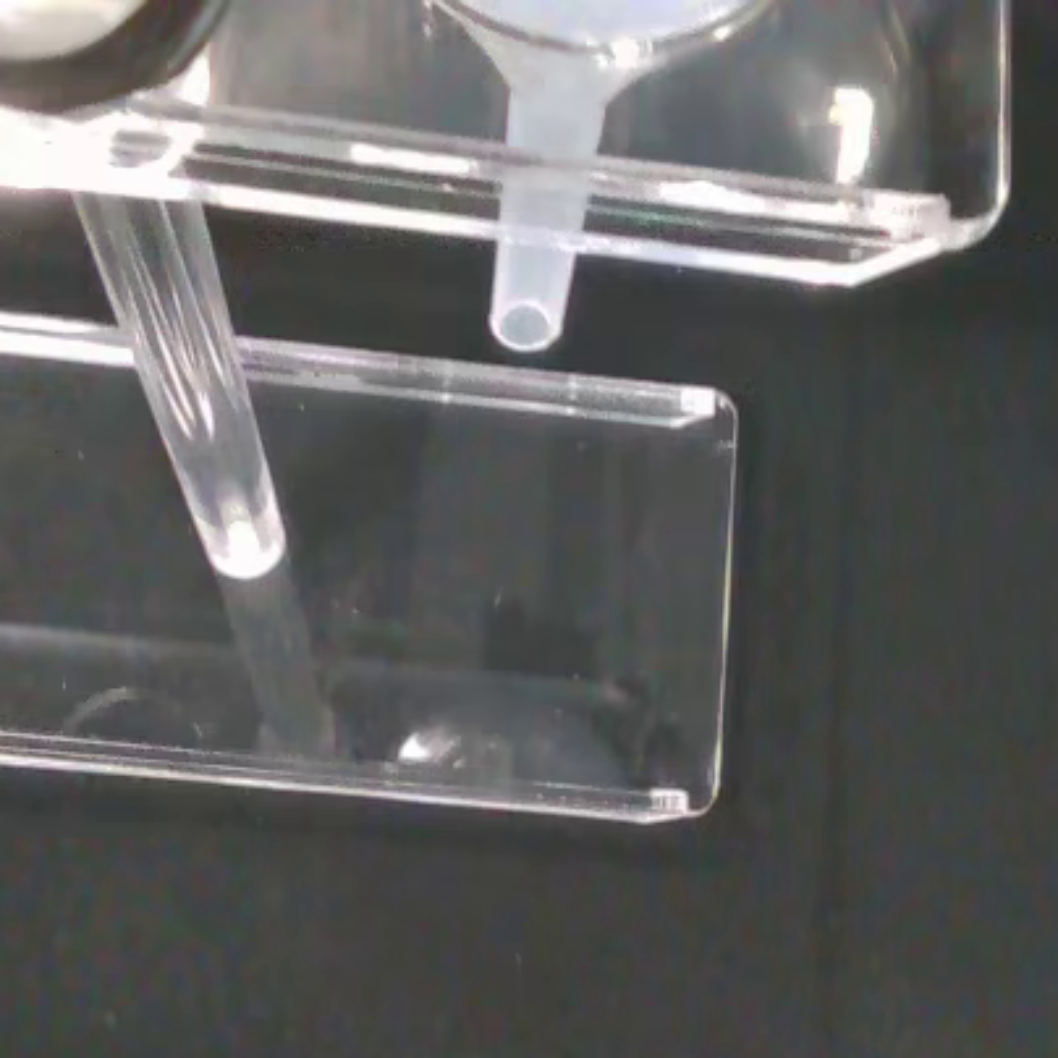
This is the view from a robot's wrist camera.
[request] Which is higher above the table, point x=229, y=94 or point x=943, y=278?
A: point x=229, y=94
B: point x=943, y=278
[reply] A
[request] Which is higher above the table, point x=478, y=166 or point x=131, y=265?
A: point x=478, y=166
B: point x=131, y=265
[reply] A
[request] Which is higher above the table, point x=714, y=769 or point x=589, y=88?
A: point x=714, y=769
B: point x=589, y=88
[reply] B
